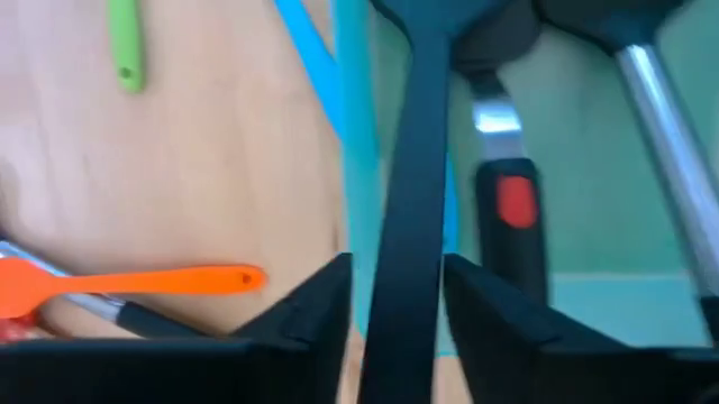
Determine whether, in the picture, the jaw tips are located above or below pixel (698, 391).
above
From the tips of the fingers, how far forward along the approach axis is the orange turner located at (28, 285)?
4.2 inches
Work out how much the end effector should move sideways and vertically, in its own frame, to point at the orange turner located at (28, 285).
9.0 inches left and 2.9 inches down
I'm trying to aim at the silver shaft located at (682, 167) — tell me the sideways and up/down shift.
4.7 inches right and 0.8 inches up
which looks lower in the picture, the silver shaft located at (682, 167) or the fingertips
the fingertips
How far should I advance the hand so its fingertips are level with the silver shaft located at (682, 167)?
1.8 inches
